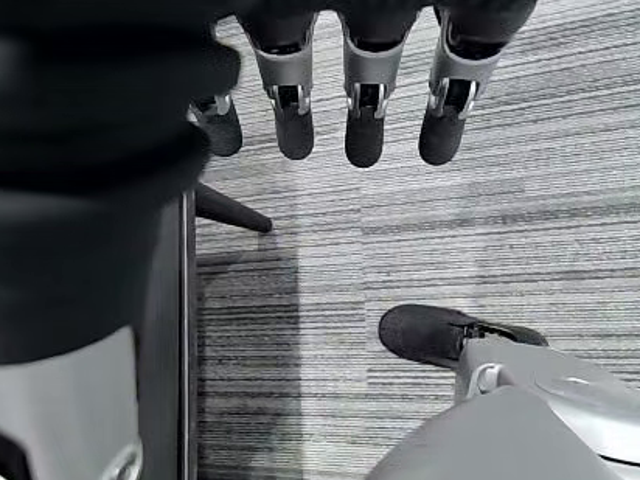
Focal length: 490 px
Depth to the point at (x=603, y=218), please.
53.9 centimetres
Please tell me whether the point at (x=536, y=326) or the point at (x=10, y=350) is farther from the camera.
The point at (x=536, y=326)
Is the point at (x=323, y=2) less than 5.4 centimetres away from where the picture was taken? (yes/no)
No
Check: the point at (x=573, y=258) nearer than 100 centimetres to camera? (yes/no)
Yes
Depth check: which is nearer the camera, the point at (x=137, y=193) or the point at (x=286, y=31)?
The point at (x=137, y=193)
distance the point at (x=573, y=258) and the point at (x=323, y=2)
53.9 centimetres
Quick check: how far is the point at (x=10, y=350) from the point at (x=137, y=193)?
2.5 centimetres
